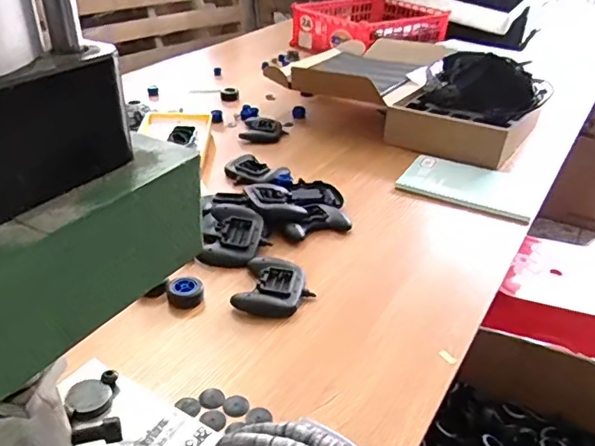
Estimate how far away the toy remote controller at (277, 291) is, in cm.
79.2
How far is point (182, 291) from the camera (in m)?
0.766
